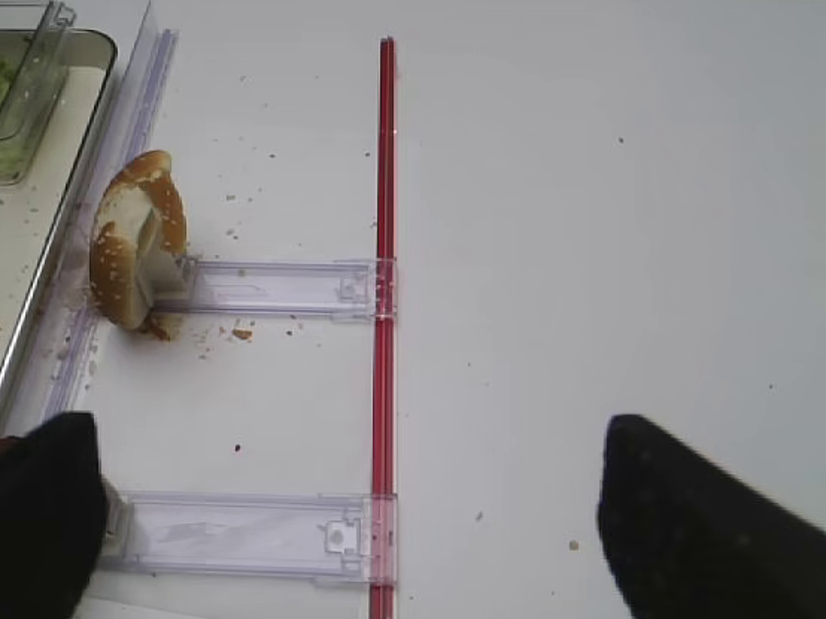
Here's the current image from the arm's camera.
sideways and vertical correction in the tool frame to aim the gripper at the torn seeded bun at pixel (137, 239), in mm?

It's 98 millimetres to the left and 37 millimetres down in the gripper's frame.

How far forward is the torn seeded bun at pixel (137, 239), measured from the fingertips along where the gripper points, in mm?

Estimated 220 millimetres.

